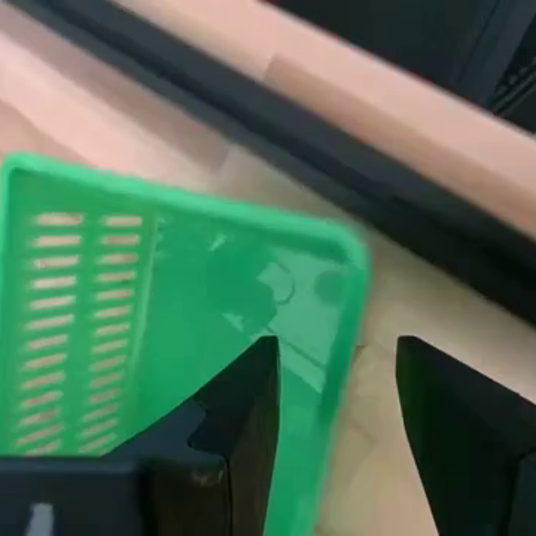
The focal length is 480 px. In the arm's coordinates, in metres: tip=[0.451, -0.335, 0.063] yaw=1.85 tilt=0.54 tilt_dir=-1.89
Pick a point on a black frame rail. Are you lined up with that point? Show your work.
Black frame rail: pixel (317, 164)
Where the gripper would land: (409, 317)
Offset right in the picture ≈ -0.026 m
Offset up in the picture ≈ 0.050 m
Picture right, in the arm's axes = (cos(yaw), sin(yaw)) = (cos(1.85), sin(1.85)) = (-0.276, 0.961)
Picture up, in the arm's axes = (-sin(yaw), cos(yaw)) = (-0.961, -0.276)
Move = offset right × picture right + offset up × picture up = -0.026 × (-0.276, 0.961) + 0.050 × (-0.961, -0.276) = (-0.041, -0.039) m
New position = tip + move = (0.451, -0.335) + (-0.041, -0.039) = (0.410, -0.374) m
Length of the move = √((-0.041)² + (-0.039)²) = 0.057 m
Lined up (within 0.02 m)? 0.057 ≥ 0.02, so no
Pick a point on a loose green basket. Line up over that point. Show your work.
Loose green basket: pixel (155, 322)
Where the gripper would land: (409, 317)
Offset right in the picture ≈ -0.101 m
Offset up in the picture ≈ -0.007 m
Picture right, in the arm's axes = (cos(yaw), sin(yaw)) = (cos(1.85), sin(1.85)) = (-0.276, 0.961)
Picture up, in the arm's axes = (-sin(yaw), cos(yaw)) = (-0.961, -0.276)
Move = offset right × picture right + offset up × picture up = -0.101 × (-0.276, 0.961) + (-0.007) × (-0.961, -0.276) = (0.035, -0.095) m
New position = tip + move = (0.451, -0.335) + (0.035, -0.095) = (0.486, -0.430) m
Length of the move = √(0.035² + (-0.095)²) = 0.101 m
Lined up to begin with (within 0.02 m)? 0.101 ≥ 0.02, so no
